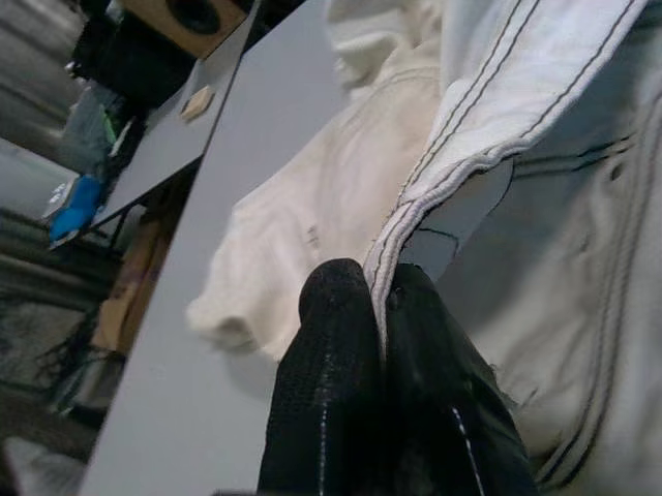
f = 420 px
Input: Camera-to-surface at (413, 312) range?
A) 1.4 centimetres B) 2.4 centimetres C) 4.1 centimetres D) 7.0 centimetres
Output: D) 7.0 centimetres
Input: is the surface at (352, 141) behind the surface at (353, 320) depth-wise
A) No B) Yes
Output: B) Yes
Input: How far off is the surface at (387, 42) from whoever took this picture?
A) 34.1 centimetres B) 60.0 centimetres C) 105.7 centimetres
Output: A) 34.1 centimetres
Input: Tell me the distance between the camera and the surface at (186, 17).
A) 91.3 centimetres B) 59.1 centimetres C) 38.3 centimetres D) 24.8 centimetres
Output: A) 91.3 centimetres
Input: distance camera the surface at (254, 322)
A) 83.7 centimetres B) 50.7 centimetres C) 30.8 centimetres
Output: C) 30.8 centimetres
Input: i need the depth for the surface at (501, 67)
A) 12.7 centimetres B) 6.1 centimetres
Output: A) 12.7 centimetres
Input: I need the actual distance from the surface at (186, 17) to the surface at (353, 320), not the on-screen one.
A) 49.9 centimetres B) 23.8 centimetres C) 104.6 centimetres
Output: C) 104.6 centimetres
